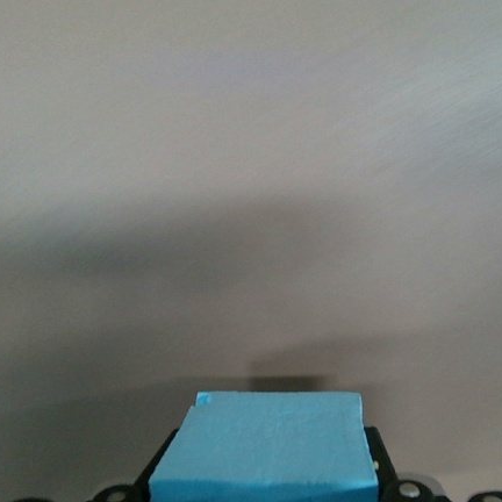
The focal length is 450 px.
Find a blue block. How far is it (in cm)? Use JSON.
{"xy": [264, 475], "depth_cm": 11.4}
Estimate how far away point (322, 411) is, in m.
0.148
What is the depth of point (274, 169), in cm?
17.7
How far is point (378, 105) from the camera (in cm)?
17.1
